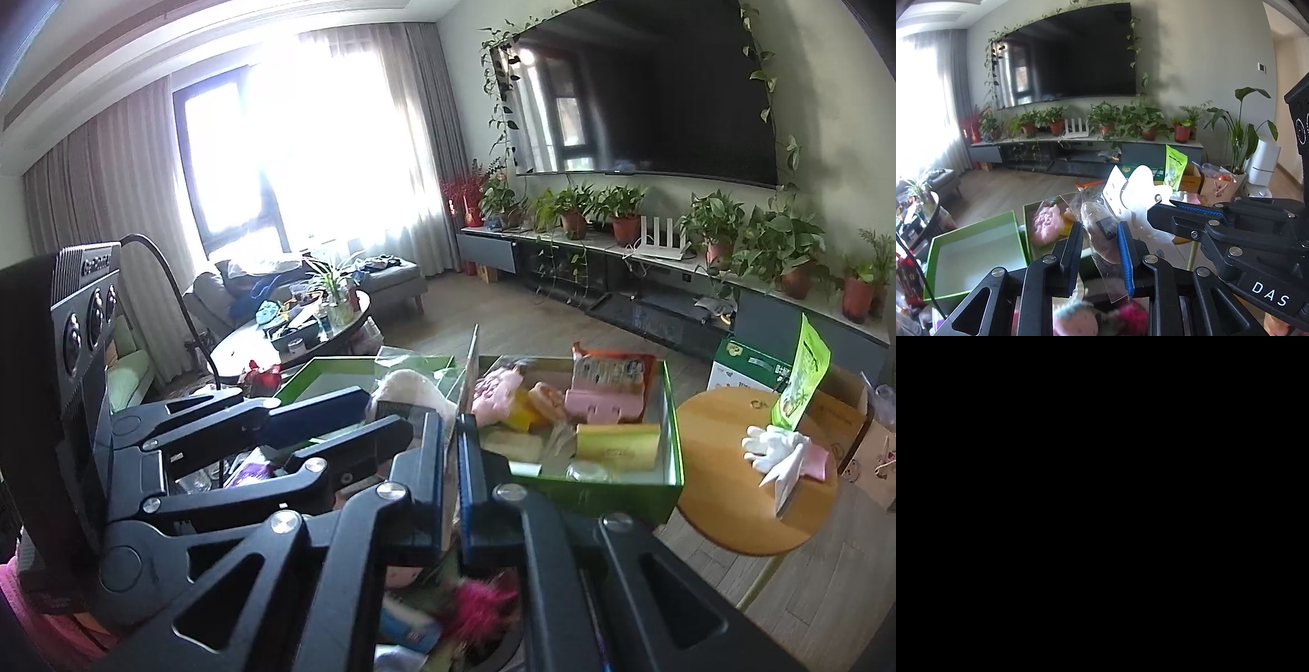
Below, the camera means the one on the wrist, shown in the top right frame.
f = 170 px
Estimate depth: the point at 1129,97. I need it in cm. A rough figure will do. 144
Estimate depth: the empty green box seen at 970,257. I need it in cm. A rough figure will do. 30
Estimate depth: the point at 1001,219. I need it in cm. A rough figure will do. 37
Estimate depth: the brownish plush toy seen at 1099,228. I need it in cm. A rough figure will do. 11
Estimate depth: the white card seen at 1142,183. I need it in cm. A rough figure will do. 13
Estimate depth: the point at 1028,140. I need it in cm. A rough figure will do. 163
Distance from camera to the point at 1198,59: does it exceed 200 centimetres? No
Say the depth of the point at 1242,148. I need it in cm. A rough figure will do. 114
